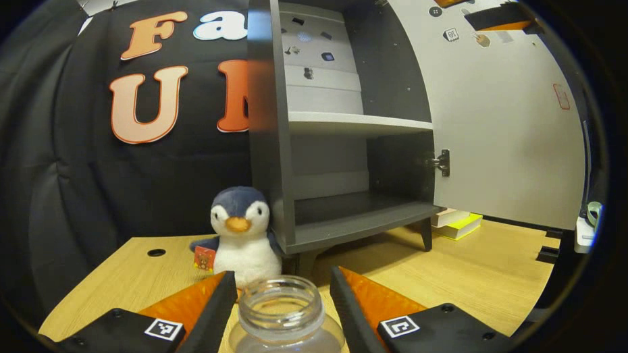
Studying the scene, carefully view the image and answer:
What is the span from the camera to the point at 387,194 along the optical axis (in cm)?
58.2

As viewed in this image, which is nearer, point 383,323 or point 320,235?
point 383,323

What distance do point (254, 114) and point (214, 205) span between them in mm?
247

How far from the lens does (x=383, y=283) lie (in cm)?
36.8

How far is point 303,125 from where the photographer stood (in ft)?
1.093

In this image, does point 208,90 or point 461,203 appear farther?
point 208,90

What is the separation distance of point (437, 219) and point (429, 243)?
93 millimetres

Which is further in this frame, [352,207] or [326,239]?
[352,207]

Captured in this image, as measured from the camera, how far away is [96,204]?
0.486 m

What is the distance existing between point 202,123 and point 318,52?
1.523 ft

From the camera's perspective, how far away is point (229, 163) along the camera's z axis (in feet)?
2.159

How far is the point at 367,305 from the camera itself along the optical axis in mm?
93

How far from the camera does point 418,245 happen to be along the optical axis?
1.680ft

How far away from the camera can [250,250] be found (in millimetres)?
343

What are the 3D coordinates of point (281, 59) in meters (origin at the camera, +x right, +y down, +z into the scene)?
(-0.041, -0.195, 0.270)

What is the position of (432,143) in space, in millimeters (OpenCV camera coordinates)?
(268, -82, 428)

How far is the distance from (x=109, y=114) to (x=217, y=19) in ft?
2.009

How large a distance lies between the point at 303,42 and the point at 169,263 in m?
0.842

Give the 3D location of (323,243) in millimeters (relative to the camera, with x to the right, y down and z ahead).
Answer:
(17, 119, 322)

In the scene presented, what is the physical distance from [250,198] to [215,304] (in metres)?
0.247

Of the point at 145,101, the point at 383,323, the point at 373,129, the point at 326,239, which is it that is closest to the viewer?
the point at 383,323

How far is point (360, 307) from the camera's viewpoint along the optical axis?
9.2cm

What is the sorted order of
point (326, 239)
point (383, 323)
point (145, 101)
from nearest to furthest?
point (383, 323) → point (326, 239) → point (145, 101)
